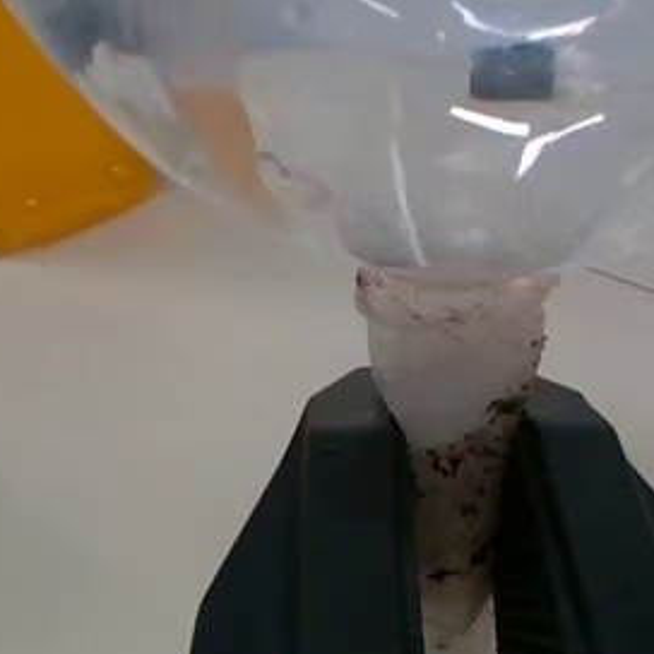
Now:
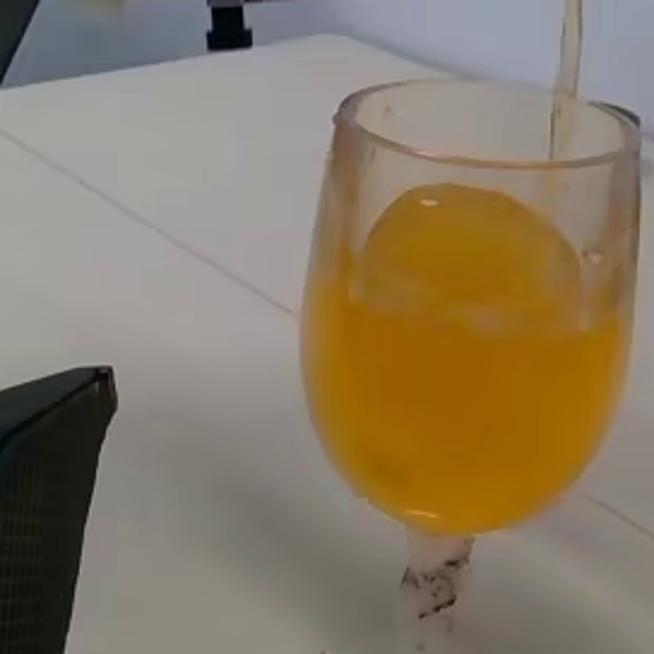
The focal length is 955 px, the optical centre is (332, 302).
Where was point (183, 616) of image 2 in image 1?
out of view
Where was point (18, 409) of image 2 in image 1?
on the gripper
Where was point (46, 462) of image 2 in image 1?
on the gripper
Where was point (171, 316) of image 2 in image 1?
out of view
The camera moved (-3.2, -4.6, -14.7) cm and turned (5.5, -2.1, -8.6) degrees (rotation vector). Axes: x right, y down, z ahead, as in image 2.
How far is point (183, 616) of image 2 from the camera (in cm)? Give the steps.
In image 1: out of view, so can't triangulate
Depth by eye: about 29.2 cm
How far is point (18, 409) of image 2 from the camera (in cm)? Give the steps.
In image 1: it moves with the camera, so can't triangulate
Depth by eye: about 8.2 cm
